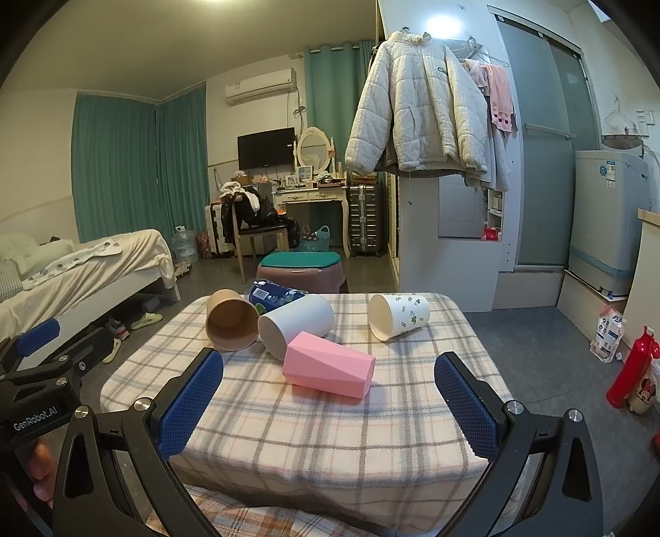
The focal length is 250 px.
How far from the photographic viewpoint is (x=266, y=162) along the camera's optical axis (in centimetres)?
272.9

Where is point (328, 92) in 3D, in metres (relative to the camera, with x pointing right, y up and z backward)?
(-0.014, 2.113, -2.345)

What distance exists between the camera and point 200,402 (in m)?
0.081

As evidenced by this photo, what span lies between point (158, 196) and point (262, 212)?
8.332 feet

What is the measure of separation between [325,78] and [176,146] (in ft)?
7.716

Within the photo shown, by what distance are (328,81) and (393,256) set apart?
7.022ft

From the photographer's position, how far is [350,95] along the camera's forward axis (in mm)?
2320

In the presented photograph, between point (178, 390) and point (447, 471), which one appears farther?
point (447, 471)

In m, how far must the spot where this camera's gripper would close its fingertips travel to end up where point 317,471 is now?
0.154

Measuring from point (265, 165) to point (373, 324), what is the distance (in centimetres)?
285.2

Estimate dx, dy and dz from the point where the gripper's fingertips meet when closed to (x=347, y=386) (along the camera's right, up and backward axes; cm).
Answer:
(1.8, -8.2, -13.0)

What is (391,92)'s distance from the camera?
2.918 feet

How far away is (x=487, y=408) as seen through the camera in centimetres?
6.2

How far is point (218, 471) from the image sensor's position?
19.9 centimetres

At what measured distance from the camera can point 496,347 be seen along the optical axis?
1055 millimetres

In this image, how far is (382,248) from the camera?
2562 millimetres

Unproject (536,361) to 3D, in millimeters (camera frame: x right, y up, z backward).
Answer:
(1014, -411, -889)

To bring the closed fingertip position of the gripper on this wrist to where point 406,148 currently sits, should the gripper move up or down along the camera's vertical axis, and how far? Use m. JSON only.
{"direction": "up", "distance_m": 0.567}

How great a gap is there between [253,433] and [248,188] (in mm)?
2167

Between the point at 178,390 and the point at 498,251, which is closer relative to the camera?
the point at 178,390

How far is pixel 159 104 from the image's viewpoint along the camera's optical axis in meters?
2.639

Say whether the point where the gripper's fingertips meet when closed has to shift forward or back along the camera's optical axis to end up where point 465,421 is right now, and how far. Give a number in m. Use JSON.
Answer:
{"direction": "back", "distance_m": 0.058}

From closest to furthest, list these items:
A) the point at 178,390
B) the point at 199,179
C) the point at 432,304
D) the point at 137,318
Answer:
the point at 178,390 → the point at 432,304 → the point at 137,318 → the point at 199,179

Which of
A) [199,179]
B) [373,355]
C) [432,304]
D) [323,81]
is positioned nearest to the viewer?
[373,355]

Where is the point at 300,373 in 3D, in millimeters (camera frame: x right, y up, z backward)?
(-33, -108, -273)

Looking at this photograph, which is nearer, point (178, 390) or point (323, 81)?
point (178, 390)

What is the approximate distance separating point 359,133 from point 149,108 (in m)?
3.895
